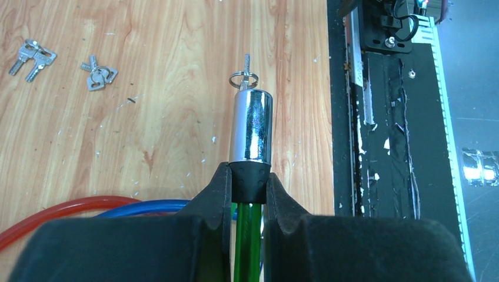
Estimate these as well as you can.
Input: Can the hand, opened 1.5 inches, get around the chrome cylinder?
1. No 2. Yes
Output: 2
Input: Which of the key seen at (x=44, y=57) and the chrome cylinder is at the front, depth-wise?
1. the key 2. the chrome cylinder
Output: 2
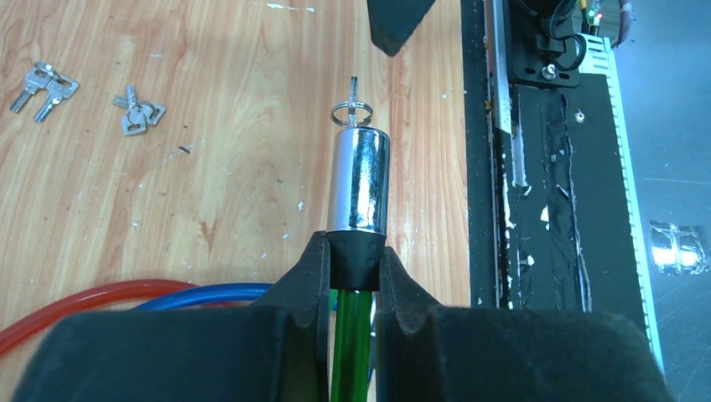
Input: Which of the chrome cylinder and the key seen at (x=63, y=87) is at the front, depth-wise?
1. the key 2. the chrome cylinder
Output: 2
